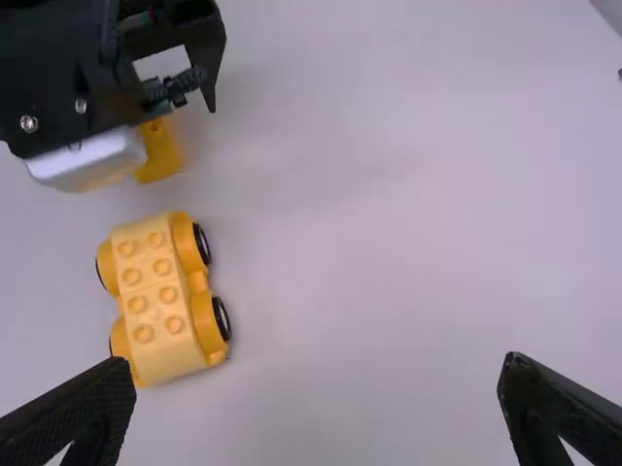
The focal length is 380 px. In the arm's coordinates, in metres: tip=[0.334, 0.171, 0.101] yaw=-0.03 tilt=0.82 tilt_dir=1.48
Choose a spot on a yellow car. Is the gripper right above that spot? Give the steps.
Yellow car: at (171, 330)
Spot straight below the gripper: (300, 381)
Error right in the picture: about -0.066 m
Error up in the picture: about 0.024 m
Picture right, in the arm's axes = (cos(yaw), sin(yaw)) = (cos(-0.03), sin(-0.03)) = (1.000, -0.030)
Picture up, in the arm's axes = (-sin(yaw), cos(yaw)) = (0.030, 1.000)
Move = error right * picture right + error up * picture up = -0.066 * (1.000, -0.030) + 0.024 * (0.030, 1.000) = (-0.065, 0.026) m
Target = tip + move = (0.334, 0.171) + (-0.065, 0.026) = (0.269, 0.197) m
Length of the move = sqrt((-0.065)^2 + 0.026^2) = 0.070 m
Lined up (within 0.02 m)? 0.070 >= 0.02, so no
